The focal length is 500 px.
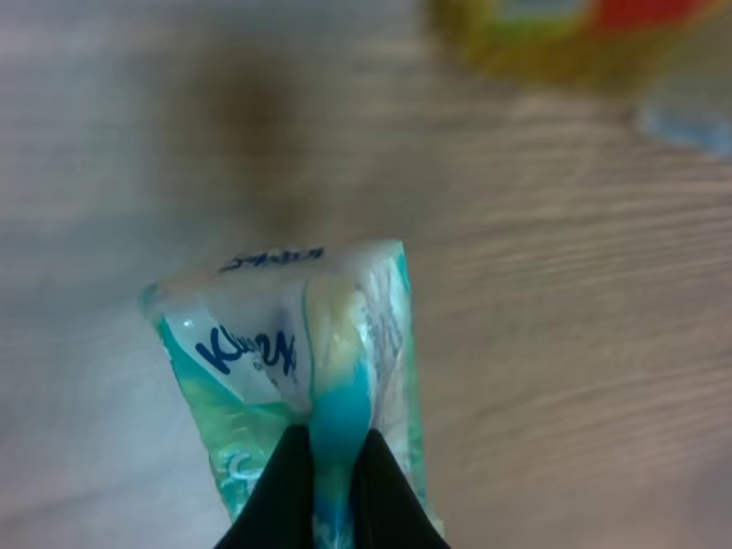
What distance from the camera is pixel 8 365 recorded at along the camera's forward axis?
0.167 meters

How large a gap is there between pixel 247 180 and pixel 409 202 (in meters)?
0.059

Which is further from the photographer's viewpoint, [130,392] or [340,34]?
[130,392]

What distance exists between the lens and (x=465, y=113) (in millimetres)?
174

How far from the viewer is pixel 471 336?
21.9 centimetres

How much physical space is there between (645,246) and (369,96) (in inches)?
5.75

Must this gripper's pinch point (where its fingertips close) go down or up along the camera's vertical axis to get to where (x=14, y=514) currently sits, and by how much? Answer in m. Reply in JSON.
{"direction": "down", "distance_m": 0.063}

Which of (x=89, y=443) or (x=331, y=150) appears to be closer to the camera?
(x=331, y=150)

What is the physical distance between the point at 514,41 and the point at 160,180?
0.413ft

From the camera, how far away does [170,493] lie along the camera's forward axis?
21.1 centimetres

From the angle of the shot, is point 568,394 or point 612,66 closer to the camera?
point 612,66

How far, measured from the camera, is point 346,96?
160 millimetres

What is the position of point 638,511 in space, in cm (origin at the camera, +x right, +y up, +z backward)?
(17.5, -15.2, -32.2)

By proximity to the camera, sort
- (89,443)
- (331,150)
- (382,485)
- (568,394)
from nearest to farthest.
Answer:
(382,485)
(331,150)
(89,443)
(568,394)

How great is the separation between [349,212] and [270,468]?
0.378 feet

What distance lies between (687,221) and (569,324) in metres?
0.068

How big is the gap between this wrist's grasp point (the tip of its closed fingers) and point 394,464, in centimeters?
2.0

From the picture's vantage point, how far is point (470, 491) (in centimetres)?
26.6

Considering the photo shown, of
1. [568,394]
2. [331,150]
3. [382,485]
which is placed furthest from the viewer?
[568,394]

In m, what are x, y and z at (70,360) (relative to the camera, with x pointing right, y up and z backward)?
(-0.105, -0.031, -0.172)

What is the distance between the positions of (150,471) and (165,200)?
0.118 meters

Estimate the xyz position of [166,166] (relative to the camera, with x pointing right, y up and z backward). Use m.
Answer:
(-0.063, 0.034, -0.153)

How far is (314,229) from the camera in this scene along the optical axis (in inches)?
6.95

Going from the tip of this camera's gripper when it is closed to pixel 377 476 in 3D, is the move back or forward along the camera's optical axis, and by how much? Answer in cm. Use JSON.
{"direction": "back", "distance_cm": 2.2}

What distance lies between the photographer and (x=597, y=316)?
0.771 feet

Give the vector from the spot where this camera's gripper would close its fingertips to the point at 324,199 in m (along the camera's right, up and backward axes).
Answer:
(-0.011, 0.061, -0.078)

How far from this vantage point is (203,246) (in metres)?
0.168
